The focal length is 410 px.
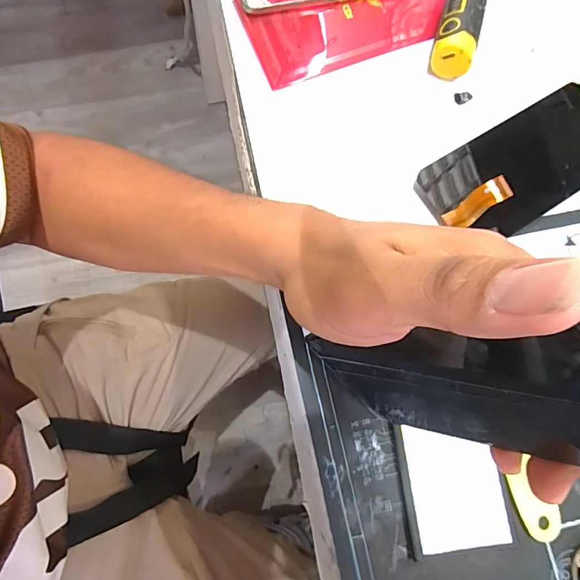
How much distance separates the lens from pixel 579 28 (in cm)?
34.0

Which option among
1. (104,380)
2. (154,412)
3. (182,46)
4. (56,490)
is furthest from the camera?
(182,46)

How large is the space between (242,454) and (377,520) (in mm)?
803

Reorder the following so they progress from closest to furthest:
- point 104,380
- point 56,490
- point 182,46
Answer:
point 56,490 < point 104,380 < point 182,46

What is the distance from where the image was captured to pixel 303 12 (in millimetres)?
318

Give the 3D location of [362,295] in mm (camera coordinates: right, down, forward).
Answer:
(23, 2, 136)

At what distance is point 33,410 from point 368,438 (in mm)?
295

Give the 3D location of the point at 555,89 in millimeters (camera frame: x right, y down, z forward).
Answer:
(201, -153, 332)

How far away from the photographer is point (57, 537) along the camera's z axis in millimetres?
300

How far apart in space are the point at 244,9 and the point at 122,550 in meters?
0.500

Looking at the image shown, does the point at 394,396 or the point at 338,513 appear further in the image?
the point at 394,396

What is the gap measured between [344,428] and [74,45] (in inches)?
53.21

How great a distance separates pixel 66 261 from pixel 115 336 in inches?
30.64

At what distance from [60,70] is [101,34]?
0.525 feet

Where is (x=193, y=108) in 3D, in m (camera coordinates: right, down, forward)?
(-0.290, -0.534, 1.184)

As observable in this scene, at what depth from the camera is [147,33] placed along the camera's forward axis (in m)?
1.174

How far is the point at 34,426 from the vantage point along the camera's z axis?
33.8 cm

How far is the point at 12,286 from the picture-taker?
989 mm

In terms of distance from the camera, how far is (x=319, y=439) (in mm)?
258

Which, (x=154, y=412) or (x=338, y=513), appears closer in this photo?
(x=338, y=513)

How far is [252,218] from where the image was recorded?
0.674 ft

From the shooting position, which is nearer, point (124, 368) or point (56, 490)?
point (56, 490)

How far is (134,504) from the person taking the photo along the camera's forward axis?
426 millimetres
